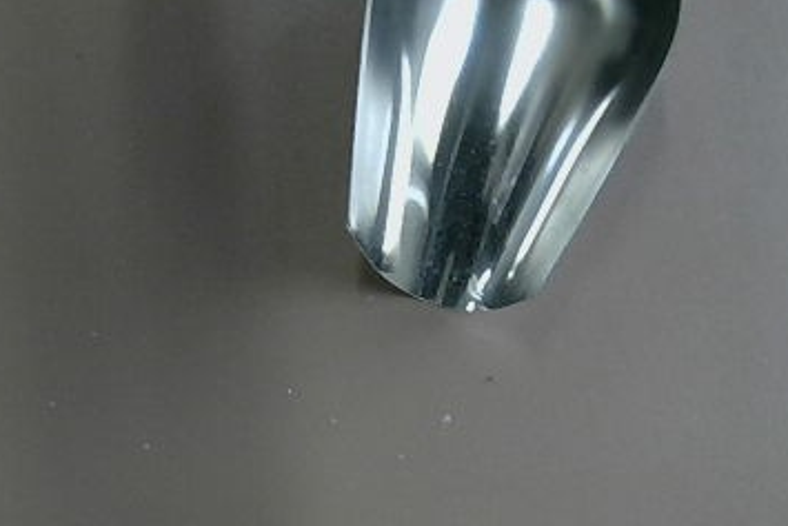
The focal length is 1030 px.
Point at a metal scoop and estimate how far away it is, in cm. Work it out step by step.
Location: (522, 9)
Edge pixels: (359, 79), (640, 106)
Size in the image = √((640 − 359)² + (106 − 79)²) = 282 px
Real size ≈ 9.1 cm
Depth = focal length × real size / size in the image = 1030 × 9.1 / 282 = 33.2 cm
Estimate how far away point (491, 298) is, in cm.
35.0
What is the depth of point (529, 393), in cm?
36.1
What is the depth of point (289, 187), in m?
0.360
